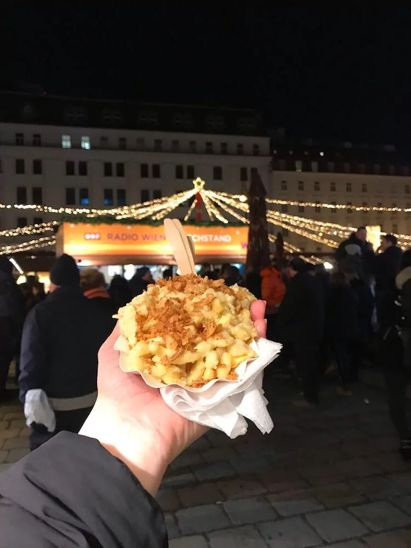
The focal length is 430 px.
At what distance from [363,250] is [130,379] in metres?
7.41

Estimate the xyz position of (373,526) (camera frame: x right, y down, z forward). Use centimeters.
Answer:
(126, 189, 320)

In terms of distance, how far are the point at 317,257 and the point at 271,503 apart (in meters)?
19.6

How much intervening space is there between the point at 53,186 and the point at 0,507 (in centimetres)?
4262

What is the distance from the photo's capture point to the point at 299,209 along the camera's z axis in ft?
159

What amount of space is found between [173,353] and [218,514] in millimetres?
2646

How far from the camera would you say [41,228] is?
890 inches

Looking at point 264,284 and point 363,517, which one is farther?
point 264,284

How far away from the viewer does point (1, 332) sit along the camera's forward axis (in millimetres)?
6750

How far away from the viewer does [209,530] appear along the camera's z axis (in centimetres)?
321

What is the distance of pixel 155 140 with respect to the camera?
142 ft

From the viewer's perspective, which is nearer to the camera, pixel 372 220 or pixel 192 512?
pixel 192 512

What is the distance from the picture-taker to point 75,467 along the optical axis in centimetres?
105

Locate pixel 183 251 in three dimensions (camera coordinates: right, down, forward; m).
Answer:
(-0.10, -0.10, 1.87)

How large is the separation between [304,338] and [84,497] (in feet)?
18.0

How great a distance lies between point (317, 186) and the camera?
50.4m

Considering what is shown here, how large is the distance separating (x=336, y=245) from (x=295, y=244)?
3281cm

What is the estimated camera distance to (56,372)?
10.6ft

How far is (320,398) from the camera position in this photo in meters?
6.53

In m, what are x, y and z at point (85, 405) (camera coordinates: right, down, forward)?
(-0.93, 1.02, 3.30)

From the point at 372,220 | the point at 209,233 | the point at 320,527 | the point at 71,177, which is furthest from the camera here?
the point at 372,220

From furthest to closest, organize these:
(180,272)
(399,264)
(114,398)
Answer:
(399,264), (180,272), (114,398)

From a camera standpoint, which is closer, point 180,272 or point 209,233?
point 180,272
